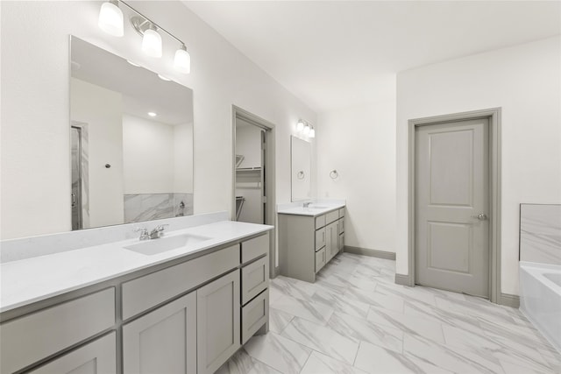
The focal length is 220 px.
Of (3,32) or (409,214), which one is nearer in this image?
(3,32)

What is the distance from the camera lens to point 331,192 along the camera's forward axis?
162 inches

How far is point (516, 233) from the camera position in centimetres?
221

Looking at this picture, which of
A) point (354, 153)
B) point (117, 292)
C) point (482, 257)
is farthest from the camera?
point (354, 153)

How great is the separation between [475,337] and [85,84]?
3.27 m

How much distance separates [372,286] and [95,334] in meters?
2.67

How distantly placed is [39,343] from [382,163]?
396cm

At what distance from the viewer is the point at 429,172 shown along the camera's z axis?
2.66 metres

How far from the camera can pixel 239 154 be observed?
319 centimetres

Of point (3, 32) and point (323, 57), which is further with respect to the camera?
point (323, 57)

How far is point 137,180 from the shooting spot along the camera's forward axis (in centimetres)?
152

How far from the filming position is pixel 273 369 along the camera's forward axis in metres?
1.47

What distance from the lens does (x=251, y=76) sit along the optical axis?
2.53m

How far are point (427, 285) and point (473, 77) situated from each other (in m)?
2.42

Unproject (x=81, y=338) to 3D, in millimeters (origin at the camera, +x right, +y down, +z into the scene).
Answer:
(-714, 545, 792)

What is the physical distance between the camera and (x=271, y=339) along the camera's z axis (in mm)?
1761

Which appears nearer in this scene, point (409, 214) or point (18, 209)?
point (18, 209)

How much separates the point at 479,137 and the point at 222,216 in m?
2.90

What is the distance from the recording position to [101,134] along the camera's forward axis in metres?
1.33

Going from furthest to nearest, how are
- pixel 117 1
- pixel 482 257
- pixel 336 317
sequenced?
pixel 482 257 → pixel 336 317 → pixel 117 1

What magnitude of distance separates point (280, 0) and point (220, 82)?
827mm

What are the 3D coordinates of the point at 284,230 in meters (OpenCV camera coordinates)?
(0.05, 0.59, 2.97)

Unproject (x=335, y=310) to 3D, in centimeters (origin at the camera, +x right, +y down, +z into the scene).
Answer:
(54, 122, 217)
